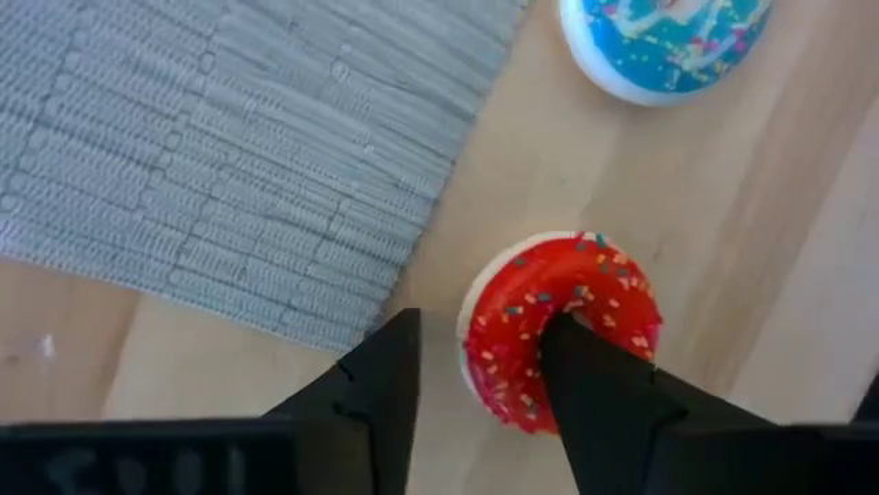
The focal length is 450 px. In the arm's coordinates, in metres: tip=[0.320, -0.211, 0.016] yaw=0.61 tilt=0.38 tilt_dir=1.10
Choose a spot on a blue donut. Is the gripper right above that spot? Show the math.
Blue donut: at (662, 46)
Spot straight below the gripper: (484, 329)
Error right in the picture ≈ 0.042 m
Error up in the picture ≈ 0.067 m
Picture right, in the arm's axes = (cos(yaw), sin(yaw)) = (cos(0.61), sin(0.61)) = (0.820, 0.573)
Picture up, in the arm's axes = (-sin(yaw), cos(yaw)) = (-0.573, 0.820)
Move = error right × picture right + error up × picture up = 0.042 × (0.820, 0.573) + 0.067 × (-0.573, 0.820) = (-0.004, 0.079) m
New position = tip + move = (0.320, -0.211) + (-0.004, 0.079) = (0.316, -0.132) m
Distance to move = √((-0.004)² + 0.079²) = 0.079 m
Lined up (within 0.02 m)? 0.079 ≥ 0.02, so no
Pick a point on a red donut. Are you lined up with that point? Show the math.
Red donut: at (518, 305)
Spot straight below the gripper: (484, 329)
Error right in the picture ≈ 0.008 m
Error up in the picture ≈ 0.006 m
Picture right, in the arm's axes = (cos(yaw), sin(yaw)) = (cos(0.61), sin(0.61)) = (0.820, 0.573)
Picture up, in the arm's axes = (-sin(yaw), cos(yaw)) = (-0.573, 0.820)
Move = error right × picture right + error up × picture up = 0.008 × (0.820, 0.573) + 0.006 × (-0.573, 0.820) = (0.003, 0.010) m
New position = tip + move = (0.320, -0.211) + (0.003, 0.010) = (0.323, -0.201) m
Distance to move = √(0.003² + 0.010²) = 0.010 m
Lined up (within 0.02 m)? 0.010 < 0.02, so yes
